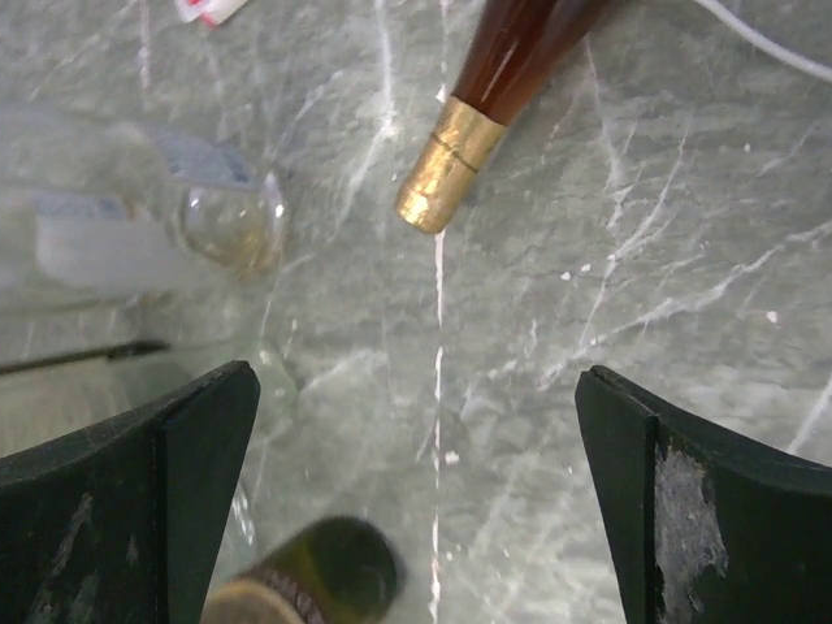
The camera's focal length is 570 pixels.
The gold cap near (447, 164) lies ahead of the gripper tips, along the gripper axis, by 13.4 centimeters.
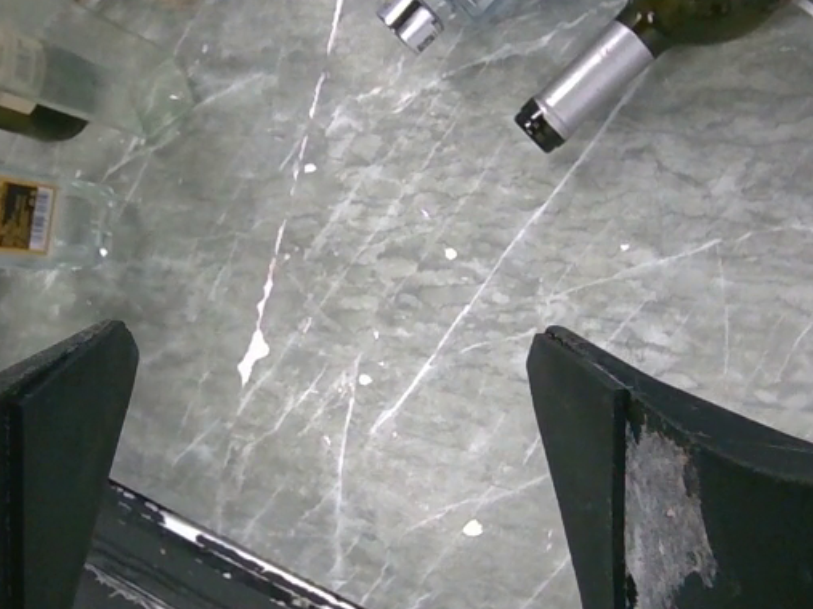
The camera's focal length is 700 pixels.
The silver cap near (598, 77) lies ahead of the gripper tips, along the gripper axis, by 20.4 centimeters.
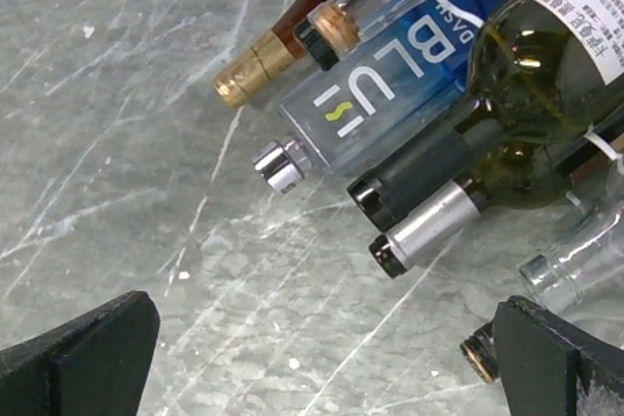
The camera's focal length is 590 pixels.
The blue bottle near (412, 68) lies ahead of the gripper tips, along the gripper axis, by 23.8 centimeters.
